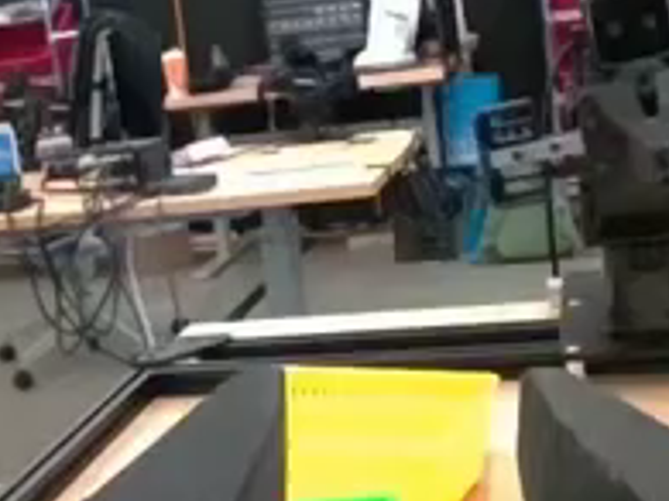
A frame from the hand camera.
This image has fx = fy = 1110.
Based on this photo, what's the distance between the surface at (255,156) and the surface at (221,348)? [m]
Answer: 1.68 metres
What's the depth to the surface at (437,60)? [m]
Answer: 3.90 metres
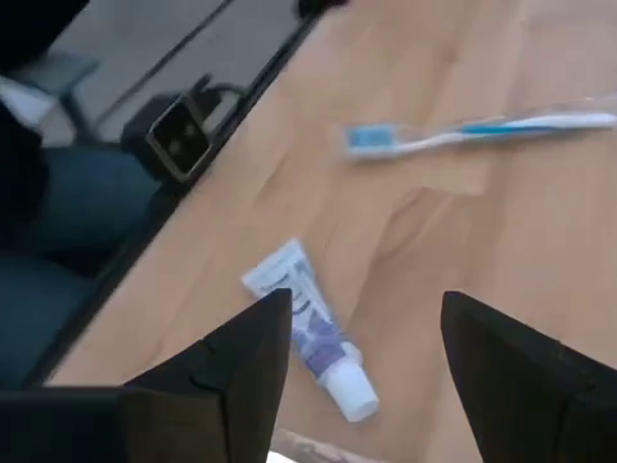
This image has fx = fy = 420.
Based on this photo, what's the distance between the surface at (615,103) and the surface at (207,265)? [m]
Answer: 0.27 metres
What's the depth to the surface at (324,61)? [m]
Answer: 0.36 metres
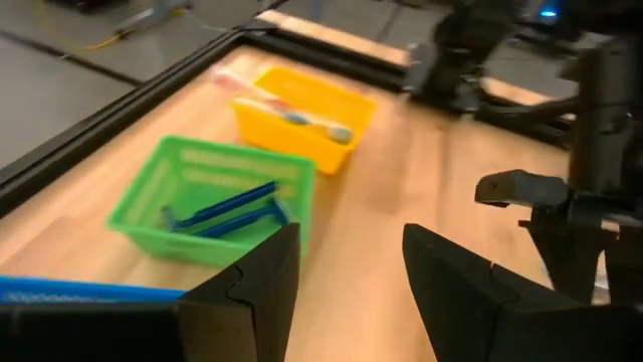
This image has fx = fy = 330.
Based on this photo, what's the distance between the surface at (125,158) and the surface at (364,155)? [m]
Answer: 0.28 metres
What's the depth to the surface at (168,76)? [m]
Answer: 0.45 metres
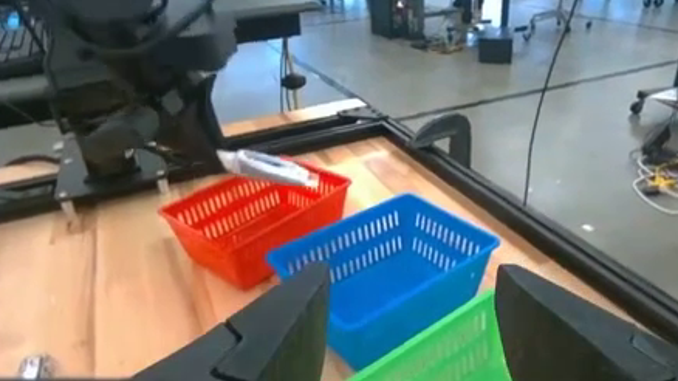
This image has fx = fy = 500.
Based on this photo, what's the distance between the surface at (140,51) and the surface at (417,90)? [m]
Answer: 3.33 metres
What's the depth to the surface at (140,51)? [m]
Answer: 0.37 metres
